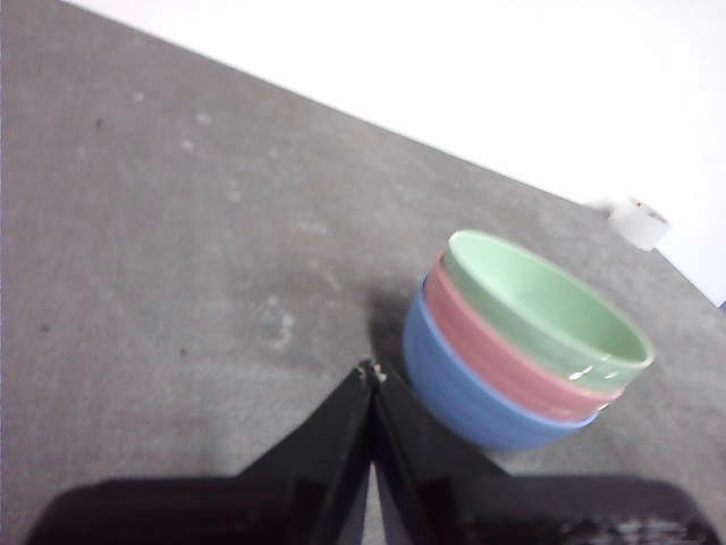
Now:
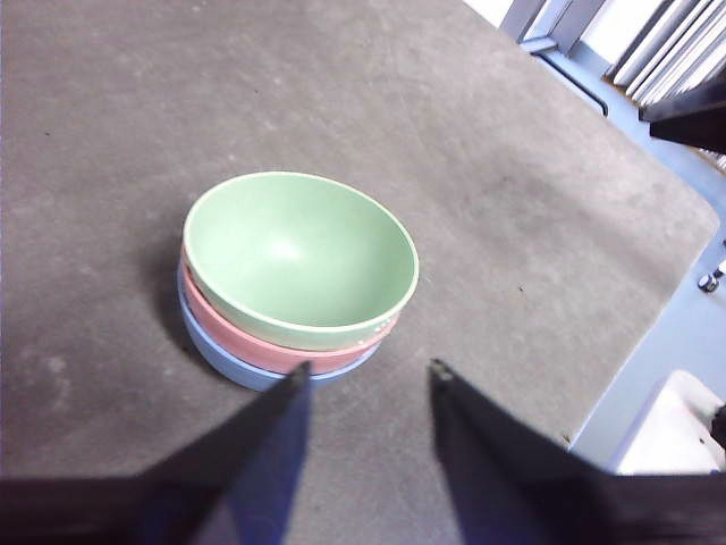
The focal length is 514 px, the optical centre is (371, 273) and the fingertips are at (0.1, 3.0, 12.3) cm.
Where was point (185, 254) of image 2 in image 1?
[444, 255]
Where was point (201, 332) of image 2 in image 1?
[431, 325]
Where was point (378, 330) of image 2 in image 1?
[608, 380]
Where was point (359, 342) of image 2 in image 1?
[584, 376]
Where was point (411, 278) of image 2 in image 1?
[646, 359]
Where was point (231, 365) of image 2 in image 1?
[444, 365]
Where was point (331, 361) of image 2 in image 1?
[550, 393]
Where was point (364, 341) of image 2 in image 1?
[591, 385]
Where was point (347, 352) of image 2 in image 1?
[570, 390]
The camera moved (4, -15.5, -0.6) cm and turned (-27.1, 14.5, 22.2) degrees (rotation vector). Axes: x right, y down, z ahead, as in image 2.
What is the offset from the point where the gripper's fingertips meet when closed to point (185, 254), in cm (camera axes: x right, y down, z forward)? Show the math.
In image 1: (444, 255)
Lens distortion: small
Without the rotation = (444, 255) rotated by (27.1, -14.5, -22.2) degrees = (248, -12)
Shift in y = -12 - 254 = -266 px
Pixels from centre = -12 - 273 = -285 px
Depth = (focal length * move down - pixels from centre * move ahead) / shift = (514 * (-15.5) - (-285) * (-0.6)) / (-266) = (-7967 - 171) / (-266) = -8138 / (-266) = 30.6 cm
Right of the camera = (x - centre x) * depth / focal length = (185 - 371) * 30.6 / 514 = -11.1 cm
Down from the camera = (y - centre y) * depth / focal length = (254 - 273) * 30.6 / 514 = -1.1 cm
From the fingertips = (right, down, depth) - fingertips = (-11.1, -1.1, 30.6) - (0.1, 3.0, 12.3) = (-11.2, -4.1, 18.3) cm
Would the fingertips close on that exact spot? no
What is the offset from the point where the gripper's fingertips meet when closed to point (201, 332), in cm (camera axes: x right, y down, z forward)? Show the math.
In image 1: (431, 325)
Lens distortion: small
Without the rotation = (431, 325) rotated by (27.1, -14.5, -22.2) degrees = (267, 75)
Shift in y = 75 - 332 = -257 px
Pixels from centre = 75 - 273 = -198 px
Depth = (focal length * move down - pixels from centre * move ahead) / shift = (514 * (-15.5) - (-198) * (-0.6)) / (-257) = (-7967 - 118.8) / (-257) = -8085.8 / (-257) = 31.5 cm
Right of the camera = (x - centre x) * depth / focal length = (201 - 371) * 31.5 / 514 = -10.4 cm
Down from the camera = (y - centre y) * depth / focal length = (332 - 273) * 31.5 / 514 = 3.6 cm
From the fingertips = (right, down, depth) - fingertips = (-10.4, 3.6, 31.5) - (0.1, 3.0, 12.3) = (-10.5, 0.6, 19.2) cm
Would the fingertips close on that exact spot? no
